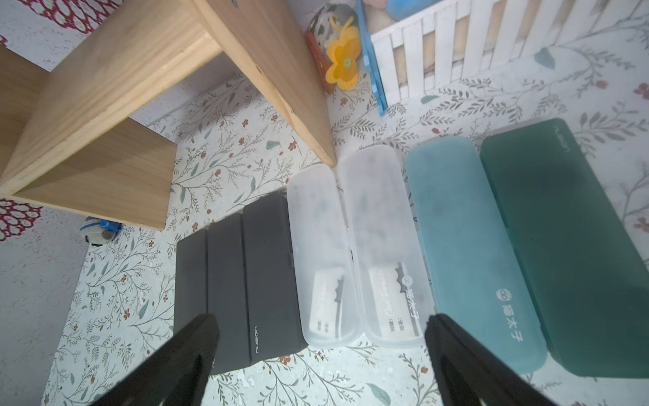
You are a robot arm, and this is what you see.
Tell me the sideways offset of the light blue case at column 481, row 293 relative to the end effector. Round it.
right by 15 cm
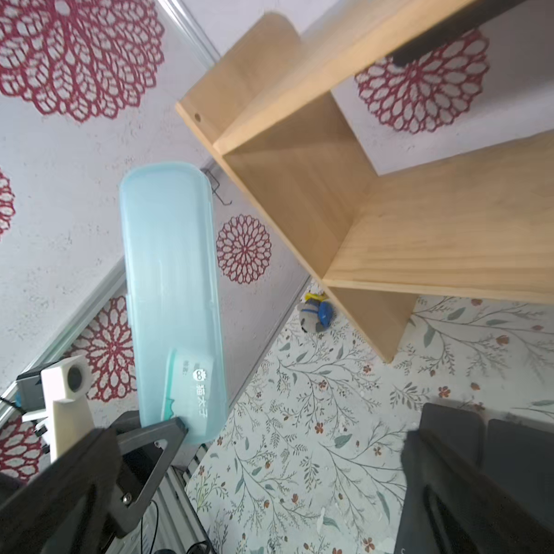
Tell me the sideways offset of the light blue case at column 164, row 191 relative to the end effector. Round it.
left by 8 cm
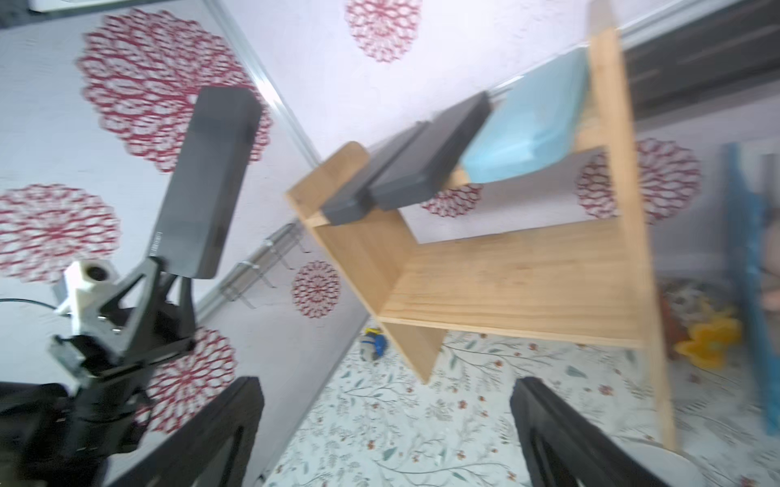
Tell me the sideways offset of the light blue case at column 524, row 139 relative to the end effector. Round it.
right by 9 cm
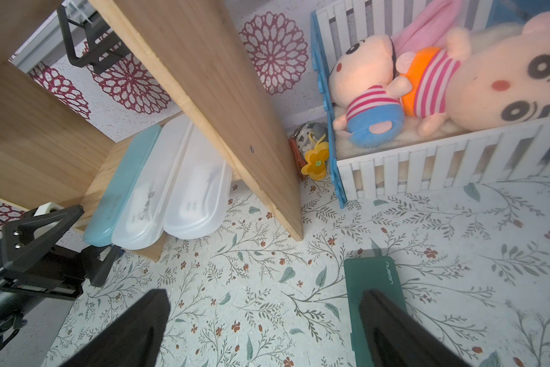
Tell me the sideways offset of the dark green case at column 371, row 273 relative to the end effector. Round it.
right by 15 cm
